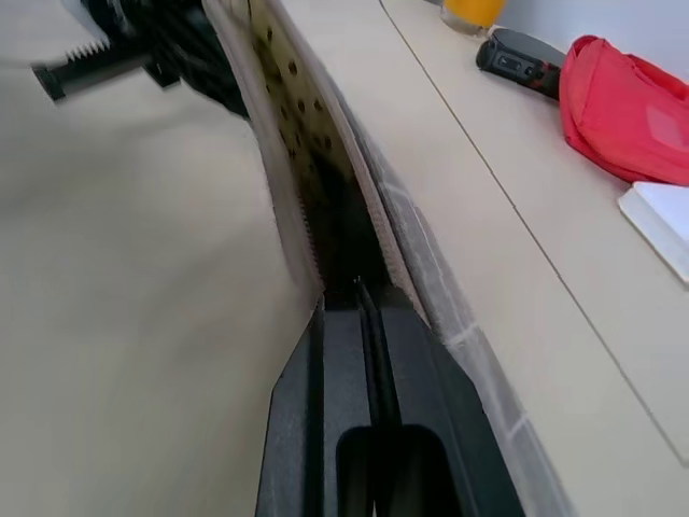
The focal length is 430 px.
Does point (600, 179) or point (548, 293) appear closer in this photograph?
point (548, 293)

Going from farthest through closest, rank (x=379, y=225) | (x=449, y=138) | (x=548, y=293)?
(x=449, y=138) → (x=548, y=293) → (x=379, y=225)

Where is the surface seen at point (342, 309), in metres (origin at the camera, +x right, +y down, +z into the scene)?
(0.001, 0.010, 0.079)

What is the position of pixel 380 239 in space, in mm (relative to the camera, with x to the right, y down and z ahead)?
(10, -4, 100)

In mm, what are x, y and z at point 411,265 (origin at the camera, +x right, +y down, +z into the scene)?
(17, 2, 100)

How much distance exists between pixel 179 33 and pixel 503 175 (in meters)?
0.270

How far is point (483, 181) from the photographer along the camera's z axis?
333mm

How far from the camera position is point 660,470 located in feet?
0.652

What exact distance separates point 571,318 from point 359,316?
0.221 m

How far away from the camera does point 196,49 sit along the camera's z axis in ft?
0.553

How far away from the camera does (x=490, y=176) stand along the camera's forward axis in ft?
1.122

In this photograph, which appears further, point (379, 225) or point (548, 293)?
point (548, 293)

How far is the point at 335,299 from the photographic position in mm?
81

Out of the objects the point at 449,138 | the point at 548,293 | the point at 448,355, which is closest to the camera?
the point at 448,355

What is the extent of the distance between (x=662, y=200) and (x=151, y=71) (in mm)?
404

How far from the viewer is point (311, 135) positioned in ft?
0.376

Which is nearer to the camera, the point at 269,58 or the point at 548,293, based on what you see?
the point at 269,58

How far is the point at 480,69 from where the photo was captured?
0.510 m

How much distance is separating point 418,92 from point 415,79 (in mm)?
28

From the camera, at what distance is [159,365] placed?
169mm

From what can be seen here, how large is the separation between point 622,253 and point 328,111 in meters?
0.300

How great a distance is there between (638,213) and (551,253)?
15.2 cm

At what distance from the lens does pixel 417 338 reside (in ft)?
0.231
